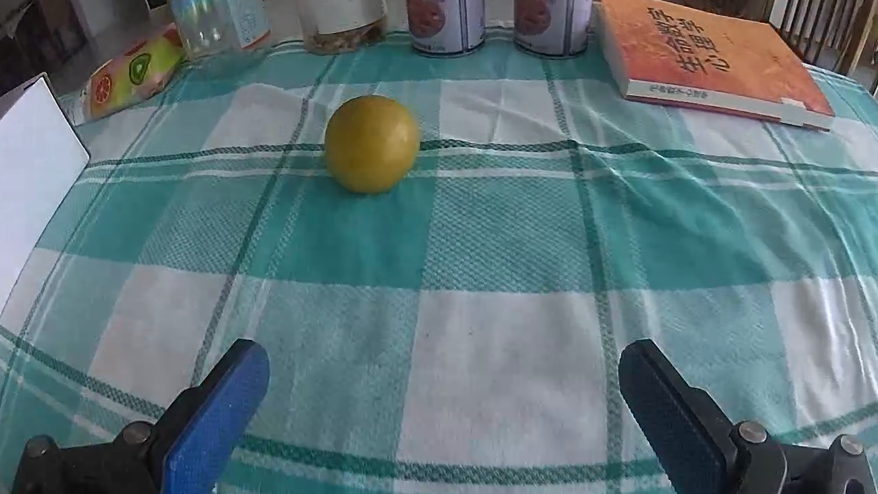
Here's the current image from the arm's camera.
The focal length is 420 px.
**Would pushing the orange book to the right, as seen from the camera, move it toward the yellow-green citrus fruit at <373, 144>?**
no

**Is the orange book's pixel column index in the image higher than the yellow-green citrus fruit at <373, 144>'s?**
yes

